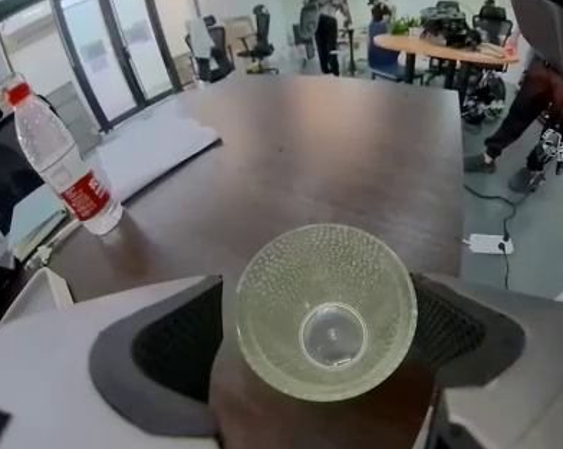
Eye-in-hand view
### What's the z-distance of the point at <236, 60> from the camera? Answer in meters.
3.037

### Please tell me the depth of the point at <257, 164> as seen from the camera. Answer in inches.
12.5

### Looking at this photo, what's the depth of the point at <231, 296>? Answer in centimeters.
20.4

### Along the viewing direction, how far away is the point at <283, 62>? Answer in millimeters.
3607

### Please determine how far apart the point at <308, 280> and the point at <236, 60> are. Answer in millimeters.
4107

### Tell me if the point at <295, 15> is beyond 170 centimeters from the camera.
Yes

